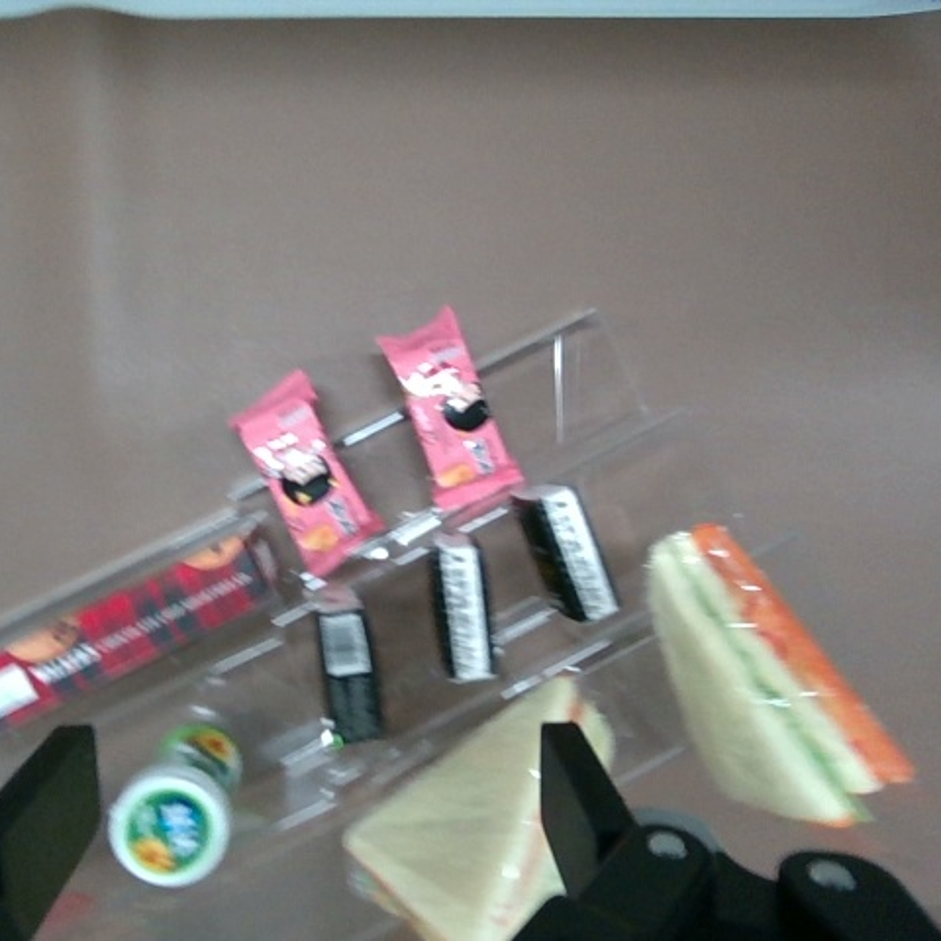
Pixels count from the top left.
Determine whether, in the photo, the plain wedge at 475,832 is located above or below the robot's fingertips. below
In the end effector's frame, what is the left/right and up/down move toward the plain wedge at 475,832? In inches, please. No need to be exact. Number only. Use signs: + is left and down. -2, 5
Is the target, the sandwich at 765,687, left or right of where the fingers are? right
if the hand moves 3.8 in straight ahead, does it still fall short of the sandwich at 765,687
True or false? true
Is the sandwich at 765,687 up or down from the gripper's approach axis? down
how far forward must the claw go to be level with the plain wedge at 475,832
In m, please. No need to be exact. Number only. 0.17
